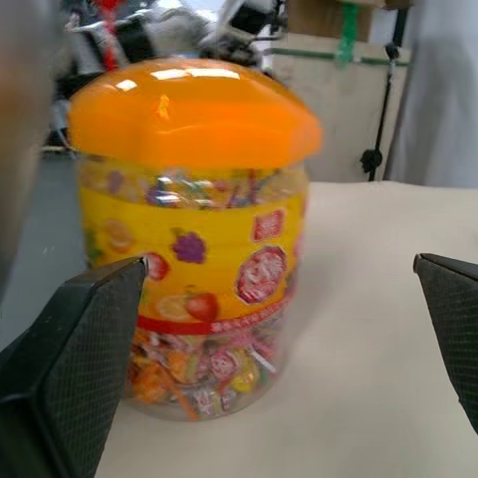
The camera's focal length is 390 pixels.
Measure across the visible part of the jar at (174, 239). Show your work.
True size: about 12.4 cm
Edge pixels: (87, 251), (303, 223)
Apparent size = sqrt((303 - 87)^2 + (251 - 223)^2) = 218 px
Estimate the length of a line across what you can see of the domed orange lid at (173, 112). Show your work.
True size: about 12.4 cm
Edge pixels: (71, 111), (312, 114)
Apparent size = sqrt((312 - 71)^2 + (114 - 111)^2) = 241 px
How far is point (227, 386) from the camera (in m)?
0.251
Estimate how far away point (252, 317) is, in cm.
22.5
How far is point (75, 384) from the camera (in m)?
0.062
